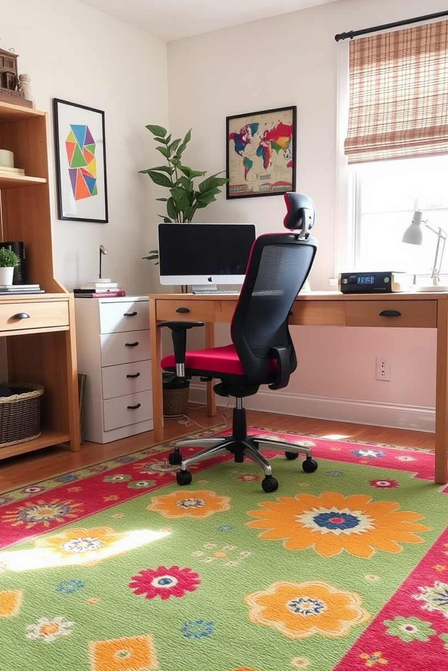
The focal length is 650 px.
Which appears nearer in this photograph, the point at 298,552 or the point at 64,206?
the point at 298,552

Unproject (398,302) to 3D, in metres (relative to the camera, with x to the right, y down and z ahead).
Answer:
(0.71, -0.14, 2.69)

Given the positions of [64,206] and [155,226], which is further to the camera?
[155,226]

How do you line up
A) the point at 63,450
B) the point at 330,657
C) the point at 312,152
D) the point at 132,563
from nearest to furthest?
the point at 330,657, the point at 132,563, the point at 63,450, the point at 312,152

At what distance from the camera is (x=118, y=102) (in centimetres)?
405

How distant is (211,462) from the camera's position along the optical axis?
9.87 feet

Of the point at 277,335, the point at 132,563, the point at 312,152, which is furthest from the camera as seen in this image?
the point at 312,152

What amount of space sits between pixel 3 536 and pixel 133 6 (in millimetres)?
3117

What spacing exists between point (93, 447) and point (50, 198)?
4.15 feet

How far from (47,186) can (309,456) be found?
1787mm

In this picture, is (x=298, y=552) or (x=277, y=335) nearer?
(x=298, y=552)

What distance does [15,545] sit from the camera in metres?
2.07

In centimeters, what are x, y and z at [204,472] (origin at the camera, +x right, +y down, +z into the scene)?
(-9, 60, 283)

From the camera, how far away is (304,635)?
153 cm

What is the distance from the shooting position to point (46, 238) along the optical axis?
3191mm

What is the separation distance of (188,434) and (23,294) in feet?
3.86

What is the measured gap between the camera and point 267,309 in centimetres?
263

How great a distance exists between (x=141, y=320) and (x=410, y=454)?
5.07 feet

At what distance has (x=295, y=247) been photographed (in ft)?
8.59

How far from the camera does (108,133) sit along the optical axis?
13.1 ft

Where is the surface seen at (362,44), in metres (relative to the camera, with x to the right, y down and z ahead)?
(0.76, -1.61, 3.63)

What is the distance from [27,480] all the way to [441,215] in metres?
2.49

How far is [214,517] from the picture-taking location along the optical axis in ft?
7.54
